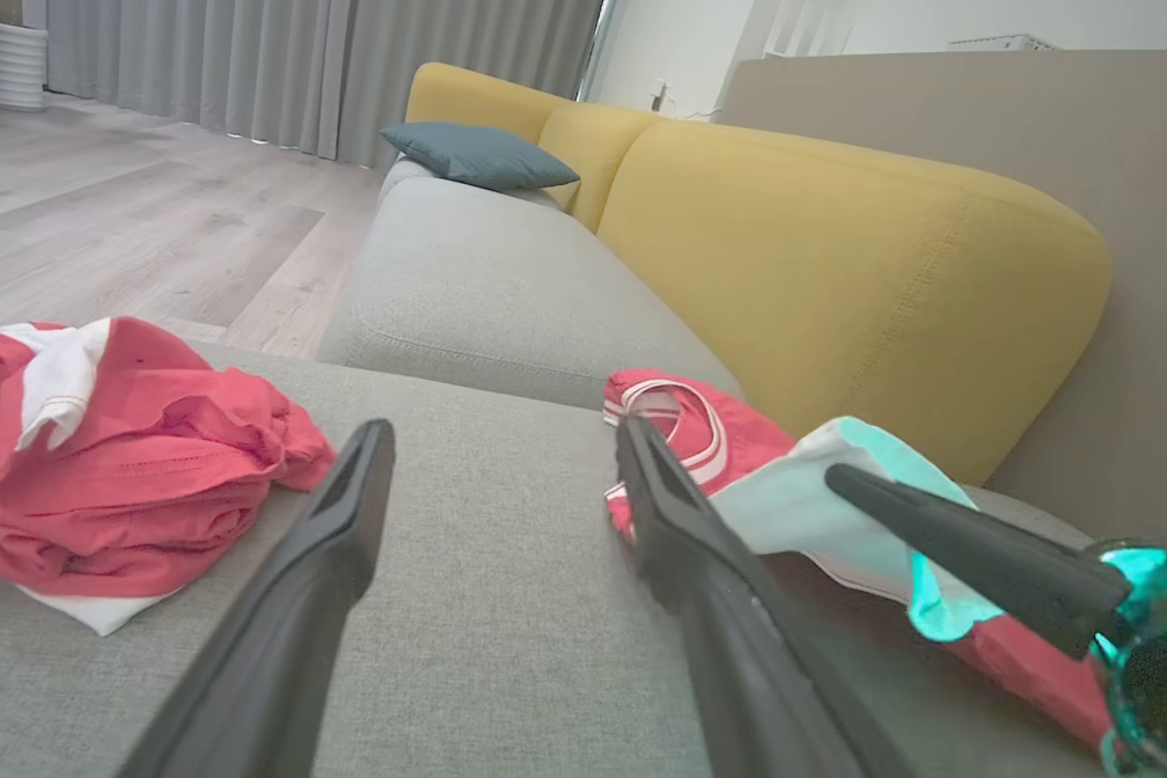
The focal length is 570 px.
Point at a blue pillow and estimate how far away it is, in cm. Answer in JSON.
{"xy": [483, 156], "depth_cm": 164.4}
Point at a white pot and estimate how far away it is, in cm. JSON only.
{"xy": [15, 90], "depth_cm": 245.1}
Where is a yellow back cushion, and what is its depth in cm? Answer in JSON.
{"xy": [885, 278], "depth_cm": 64.2}
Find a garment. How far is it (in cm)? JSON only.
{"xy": [133, 446], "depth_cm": 23.0}
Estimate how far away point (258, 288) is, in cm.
146.7
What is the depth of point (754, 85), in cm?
159.2
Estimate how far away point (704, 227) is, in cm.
105.3
